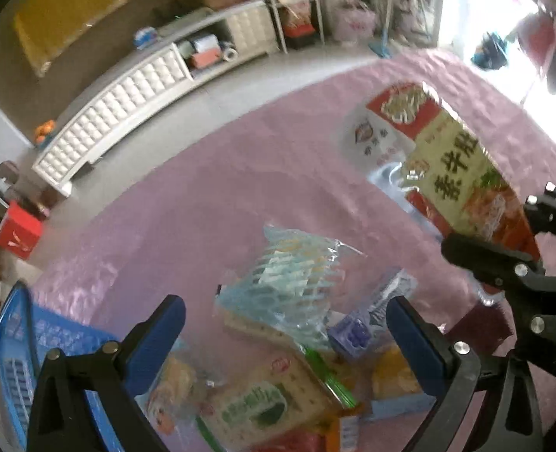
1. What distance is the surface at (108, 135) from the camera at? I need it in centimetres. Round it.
104 centimetres.
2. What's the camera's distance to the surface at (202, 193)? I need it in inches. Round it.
10 inches.
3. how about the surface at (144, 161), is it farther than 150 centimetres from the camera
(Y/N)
N.
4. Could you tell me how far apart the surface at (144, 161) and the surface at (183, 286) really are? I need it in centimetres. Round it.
105 centimetres.
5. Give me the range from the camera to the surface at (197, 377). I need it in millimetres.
171 millimetres.
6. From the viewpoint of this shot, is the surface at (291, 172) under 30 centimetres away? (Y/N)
Y.
